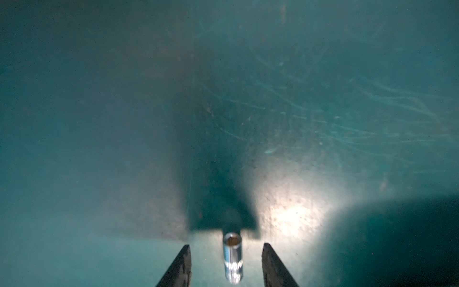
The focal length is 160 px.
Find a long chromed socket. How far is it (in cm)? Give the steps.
Pixel: (232, 258)
Endpoints: (223, 258), (242, 257)
Span in pixels = √((242 − 223)² + (258 − 257)²) = 19 px
Real span ≈ 1.1 cm
Distance = focal length × real span ÷ span in pixels = 160 × 1.1 ÷ 19 = 9.3 cm
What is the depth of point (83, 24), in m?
0.073
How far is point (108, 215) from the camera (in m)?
0.098
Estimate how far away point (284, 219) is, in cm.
9.8
